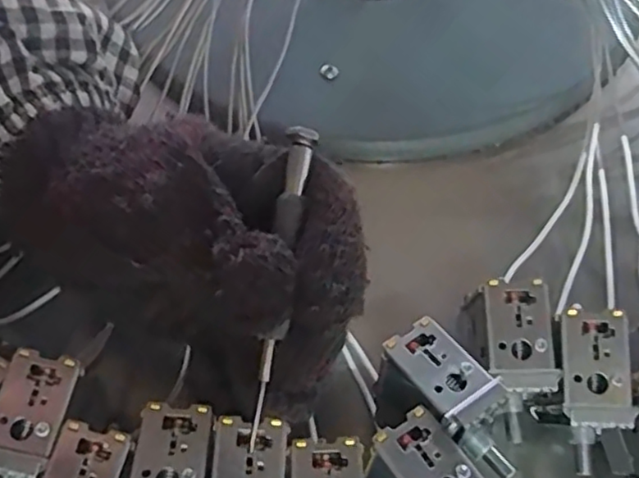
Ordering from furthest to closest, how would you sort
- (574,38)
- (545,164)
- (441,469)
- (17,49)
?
(574,38) > (545,164) > (17,49) > (441,469)

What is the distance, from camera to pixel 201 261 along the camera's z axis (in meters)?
0.189

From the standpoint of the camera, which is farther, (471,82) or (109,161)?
(471,82)

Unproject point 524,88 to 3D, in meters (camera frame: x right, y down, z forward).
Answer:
(0.107, -0.078, 0.341)

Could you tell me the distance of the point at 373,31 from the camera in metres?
0.363

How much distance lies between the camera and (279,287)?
182 mm

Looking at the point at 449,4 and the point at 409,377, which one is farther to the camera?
the point at 449,4

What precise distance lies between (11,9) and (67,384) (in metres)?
0.129

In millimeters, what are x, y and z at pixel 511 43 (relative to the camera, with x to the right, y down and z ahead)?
(105, -107, 361)

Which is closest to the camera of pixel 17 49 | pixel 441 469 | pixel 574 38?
pixel 441 469

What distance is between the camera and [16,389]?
0.668 ft

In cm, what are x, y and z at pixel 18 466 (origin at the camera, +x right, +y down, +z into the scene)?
(-9.1, 6.9, 19.4)

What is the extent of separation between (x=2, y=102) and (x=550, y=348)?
7.99 inches

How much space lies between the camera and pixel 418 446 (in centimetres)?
19.1

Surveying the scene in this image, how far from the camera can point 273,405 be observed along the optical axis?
0.645 ft

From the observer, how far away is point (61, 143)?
0.712 ft

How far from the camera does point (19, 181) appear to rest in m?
0.222

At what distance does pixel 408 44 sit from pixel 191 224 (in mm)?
215

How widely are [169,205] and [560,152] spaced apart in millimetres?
214

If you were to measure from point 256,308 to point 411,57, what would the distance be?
219mm

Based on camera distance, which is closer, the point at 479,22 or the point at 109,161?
the point at 109,161

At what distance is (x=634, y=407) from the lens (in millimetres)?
202
